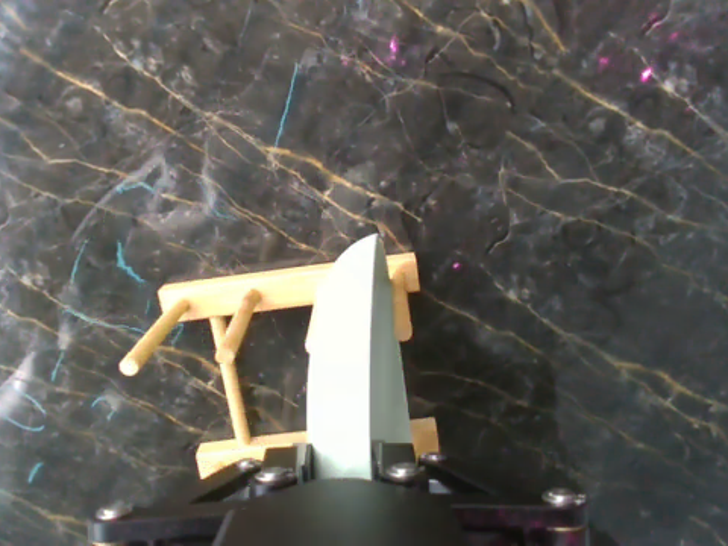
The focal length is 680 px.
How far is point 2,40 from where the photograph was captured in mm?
368

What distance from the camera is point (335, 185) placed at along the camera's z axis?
0.396 metres

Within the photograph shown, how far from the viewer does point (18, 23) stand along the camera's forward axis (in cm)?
36.6

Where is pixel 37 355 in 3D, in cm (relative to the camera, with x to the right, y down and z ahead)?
(-20.5, 5.2, 42.8)

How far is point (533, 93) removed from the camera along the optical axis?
15.03 inches

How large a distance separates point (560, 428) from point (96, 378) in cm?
29.9

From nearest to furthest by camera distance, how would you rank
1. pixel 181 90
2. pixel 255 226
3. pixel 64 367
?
pixel 181 90
pixel 255 226
pixel 64 367

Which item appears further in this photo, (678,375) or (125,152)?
(678,375)

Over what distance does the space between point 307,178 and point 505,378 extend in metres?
0.178

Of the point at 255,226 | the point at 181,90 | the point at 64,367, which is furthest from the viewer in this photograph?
the point at 64,367

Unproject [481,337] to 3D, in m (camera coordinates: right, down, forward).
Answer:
(0.073, 0.040, 0.427)

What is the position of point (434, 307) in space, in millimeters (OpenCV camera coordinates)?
(43, 21, 421)

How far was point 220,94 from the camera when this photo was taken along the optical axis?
0.379m

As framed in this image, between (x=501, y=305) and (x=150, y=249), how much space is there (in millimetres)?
214

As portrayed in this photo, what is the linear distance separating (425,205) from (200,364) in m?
0.173

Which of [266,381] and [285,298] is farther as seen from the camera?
[266,381]

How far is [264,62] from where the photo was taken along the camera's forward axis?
1.228 ft

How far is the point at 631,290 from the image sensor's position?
0.417m

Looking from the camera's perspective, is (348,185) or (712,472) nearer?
(348,185)

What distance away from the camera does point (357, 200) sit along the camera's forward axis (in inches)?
15.73

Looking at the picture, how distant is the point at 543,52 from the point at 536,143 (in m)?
0.049

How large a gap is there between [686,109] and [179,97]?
0.282 m

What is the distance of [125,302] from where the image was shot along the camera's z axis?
0.418 m
